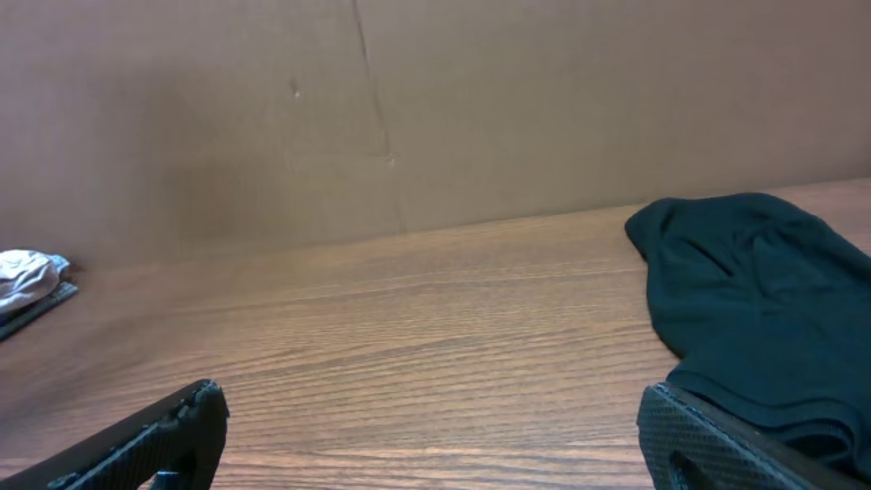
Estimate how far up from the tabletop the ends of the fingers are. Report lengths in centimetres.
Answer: approx. 19 cm
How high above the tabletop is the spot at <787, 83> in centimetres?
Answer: approx. 13 cm
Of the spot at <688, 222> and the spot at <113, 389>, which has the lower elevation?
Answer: the spot at <113, 389>
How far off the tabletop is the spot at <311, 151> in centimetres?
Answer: approx. 14 cm
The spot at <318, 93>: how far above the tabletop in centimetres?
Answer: approx. 21 cm
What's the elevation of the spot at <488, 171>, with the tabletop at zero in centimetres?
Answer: approx. 8 cm
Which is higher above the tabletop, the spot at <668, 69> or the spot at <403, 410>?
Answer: the spot at <668, 69>
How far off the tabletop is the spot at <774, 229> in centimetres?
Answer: approx. 2 cm
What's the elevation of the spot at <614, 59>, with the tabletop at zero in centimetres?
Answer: approx. 19 cm
